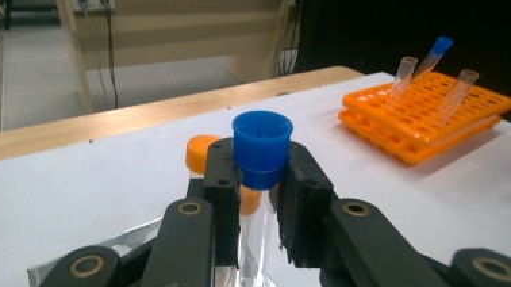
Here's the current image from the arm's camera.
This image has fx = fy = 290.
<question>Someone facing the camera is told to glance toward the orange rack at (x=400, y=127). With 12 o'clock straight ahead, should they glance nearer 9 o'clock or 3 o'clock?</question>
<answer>9 o'clock</answer>
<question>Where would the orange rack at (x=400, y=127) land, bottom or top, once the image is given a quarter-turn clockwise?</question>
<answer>bottom</answer>
